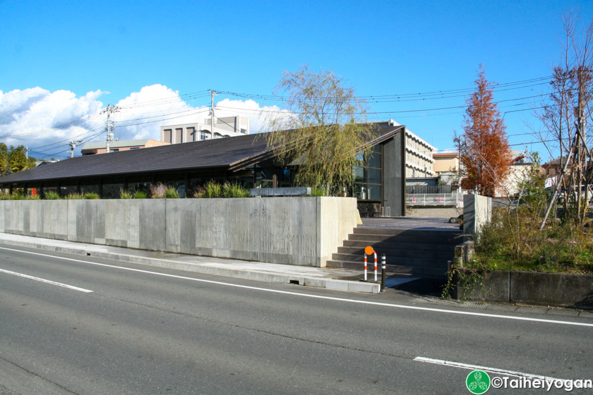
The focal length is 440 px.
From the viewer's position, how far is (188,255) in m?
17.8

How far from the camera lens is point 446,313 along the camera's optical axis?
8.49 m

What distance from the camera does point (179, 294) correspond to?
10.5 meters

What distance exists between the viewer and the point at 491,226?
1124cm

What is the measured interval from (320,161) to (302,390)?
1461 cm

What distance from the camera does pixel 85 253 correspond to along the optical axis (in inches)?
765

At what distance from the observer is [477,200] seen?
38.7ft

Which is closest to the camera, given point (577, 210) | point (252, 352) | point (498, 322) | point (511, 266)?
point (252, 352)

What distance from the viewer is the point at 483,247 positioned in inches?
422

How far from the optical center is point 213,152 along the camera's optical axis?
24.8m

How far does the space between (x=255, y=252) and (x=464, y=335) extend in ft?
32.4

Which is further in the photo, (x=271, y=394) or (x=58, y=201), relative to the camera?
(x=58, y=201)

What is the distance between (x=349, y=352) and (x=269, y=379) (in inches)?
56.7

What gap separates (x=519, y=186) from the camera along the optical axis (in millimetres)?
12648

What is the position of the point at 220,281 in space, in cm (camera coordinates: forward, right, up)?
(1255, -214, -239)

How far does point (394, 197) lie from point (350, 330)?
76.8ft

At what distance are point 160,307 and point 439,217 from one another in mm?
24972

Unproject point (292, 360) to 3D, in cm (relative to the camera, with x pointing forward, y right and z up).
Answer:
(579, -6, -213)

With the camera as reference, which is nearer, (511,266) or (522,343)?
(522,343)

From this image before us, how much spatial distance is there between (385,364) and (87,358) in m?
3.91

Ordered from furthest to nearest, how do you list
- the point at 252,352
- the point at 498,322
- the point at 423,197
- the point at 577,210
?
the point at 423,197 → the point at 577,210 → the point at 498,322 → the point at 252,352

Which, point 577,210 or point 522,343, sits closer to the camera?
point 522,343

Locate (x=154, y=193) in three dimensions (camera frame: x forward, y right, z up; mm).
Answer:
(21016, -6717, 179)
